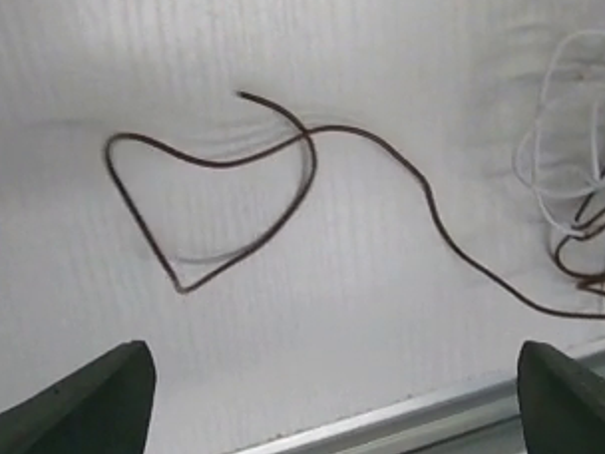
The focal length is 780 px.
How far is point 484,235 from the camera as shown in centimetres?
27.6

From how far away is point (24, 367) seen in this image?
23.4cm

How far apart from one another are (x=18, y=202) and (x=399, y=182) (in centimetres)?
11.8

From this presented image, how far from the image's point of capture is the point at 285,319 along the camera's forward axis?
25.9 centimetres

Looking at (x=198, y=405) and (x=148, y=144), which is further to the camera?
(x=198, y=405)

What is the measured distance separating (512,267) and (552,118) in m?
0.06

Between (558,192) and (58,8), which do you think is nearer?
(58,8)

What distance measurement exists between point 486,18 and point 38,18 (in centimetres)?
13.6

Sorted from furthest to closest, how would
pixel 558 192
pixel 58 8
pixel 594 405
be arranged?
pixel 558 192, pixel 58 8, pixel 594 405

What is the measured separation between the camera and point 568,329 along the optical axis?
11.89 inches

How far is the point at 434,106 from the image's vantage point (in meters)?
0.25

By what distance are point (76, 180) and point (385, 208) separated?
98 mm

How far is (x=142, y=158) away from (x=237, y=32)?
46 mm

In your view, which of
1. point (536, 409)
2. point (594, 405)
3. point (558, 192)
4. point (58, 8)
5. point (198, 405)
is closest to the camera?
point (594, 405)

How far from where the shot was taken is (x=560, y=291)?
294 mm

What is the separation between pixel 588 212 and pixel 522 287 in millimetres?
38

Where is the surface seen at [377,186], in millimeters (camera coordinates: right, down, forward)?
(23, -13, 256)

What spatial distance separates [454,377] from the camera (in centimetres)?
29.0

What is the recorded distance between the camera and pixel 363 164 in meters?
0.25

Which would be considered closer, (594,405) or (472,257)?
(594,405)

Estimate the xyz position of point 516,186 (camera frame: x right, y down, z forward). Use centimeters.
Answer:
(7.4, -1.4, 27.4)

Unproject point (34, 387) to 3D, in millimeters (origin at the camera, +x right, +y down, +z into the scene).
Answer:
(-83, 49, 237)

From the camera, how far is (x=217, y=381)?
0.844ft
